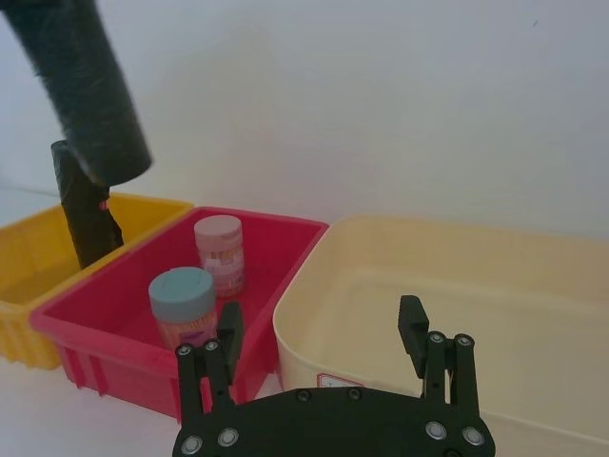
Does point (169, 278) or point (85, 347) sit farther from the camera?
point (169, 278)

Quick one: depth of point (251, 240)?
~466 mm

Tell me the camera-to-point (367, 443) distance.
~98 mm

